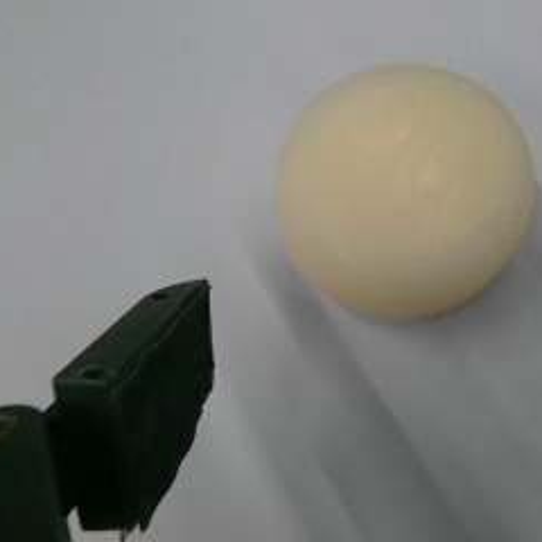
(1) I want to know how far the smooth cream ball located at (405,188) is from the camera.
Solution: 11.5 cm
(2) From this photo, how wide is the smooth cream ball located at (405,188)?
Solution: 6.4 cm
